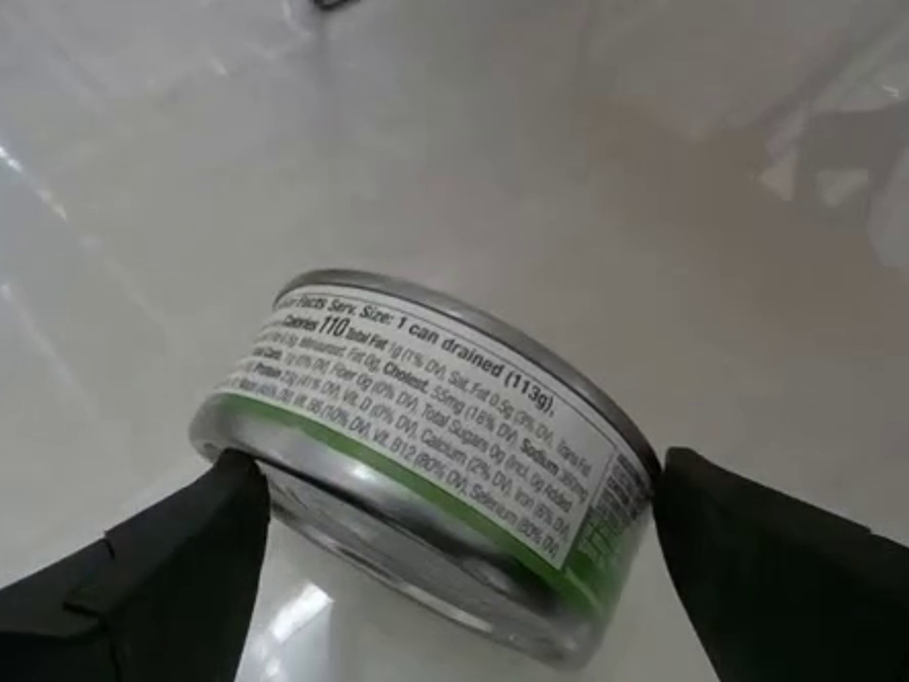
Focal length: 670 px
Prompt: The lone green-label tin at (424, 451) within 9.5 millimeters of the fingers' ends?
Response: nope

